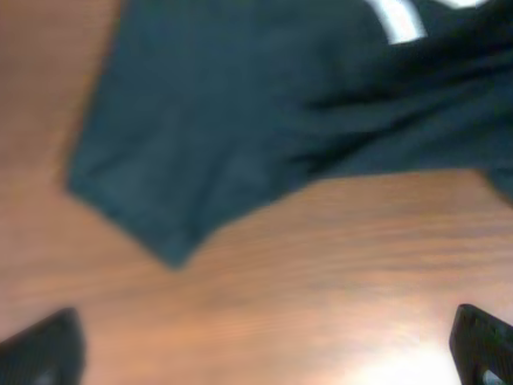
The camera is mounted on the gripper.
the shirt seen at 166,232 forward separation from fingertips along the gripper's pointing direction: 13.2cm
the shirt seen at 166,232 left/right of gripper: left
